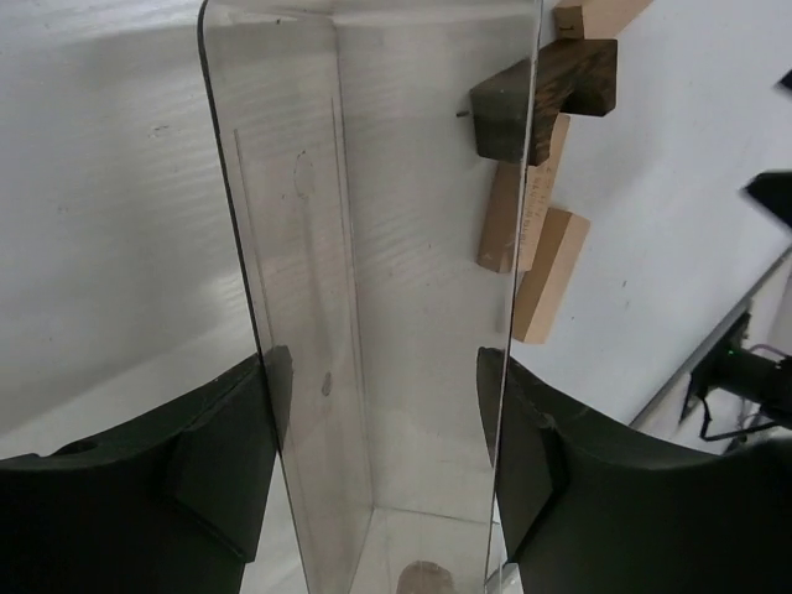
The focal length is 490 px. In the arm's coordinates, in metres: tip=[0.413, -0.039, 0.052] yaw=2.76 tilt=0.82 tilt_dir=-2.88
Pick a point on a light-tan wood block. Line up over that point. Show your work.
Light-tan wood block: at (542, 287)
Going straight down, the gripper lands at: (308, 311)
Offset right in the picture ≈ 0.142 m
Offset up in the picture ≈ -0.029 m (as if seen from straight overhead; perspective puts the point's pixel above the landing spot)
Picture right, in the arm's axes = (cos(yaw), sin(yaw)) = (cos(2.76), sin(2.76)) = (-0.928, 0.372)
Picture up, in the arm's axes = (-sin(yaw), cos(yaw)) = (-0.372, -0.928)
Move = offset right * picture right + offset up * picture up = 0.142 * (-0.928, 0.372) + (-0.029) * (-0.372, -0.928) = (-0.121, 0.080) m
New position = tip + move = (0.413, -0.039) + (-0.121, 0.080) = (0.292, 0.041) m
Length of the move = sqrt((-0.121)^2 + 0.080^2) = 0.145 m
Already lined up (within 0.02 m)? 0.145 >= 0.02, so no
